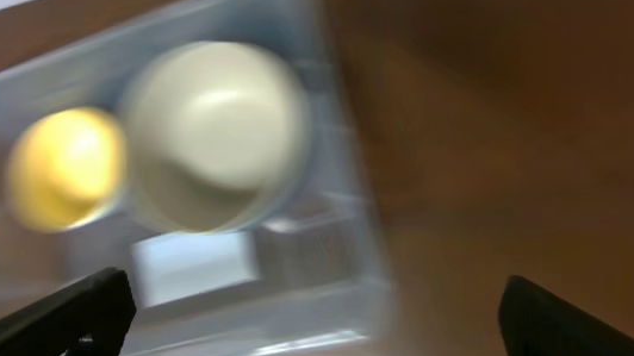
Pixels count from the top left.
Query: Compute the depth of the point at [508, 118] in camera coordinates. Use a full sentence.
Result: Seen from the camera, the point at [508, 118] lies at a depth of 37.2 cm.
Query: i need the depth for the point at [218, 19]
Use a full sentence.
Result: The point at [218, 19] has a depth from the camera of 31.1 cm.
Query: Tell me how far into the scene the point at [520, 35] sits, measured from the camera. Use a full sentence.
Result: The z-distance from the camera to the point at [520, 35] is 37.9 cm.
Query: What is the distance between the point at [218, 19] and the point at [552, 243], measured point to point? Use a full sentence.
Result: The point at [552, 243] lies at a distance from the point at [218, 19] of about 35.2 cm.
Query: Which is farther away in this picture, the point at [462, 295] or the point at [520, 314]? Use a full sentence.
Result: As for the point at [462, 295] and the point at [520, 314], the farther away is the point at [462, 295].
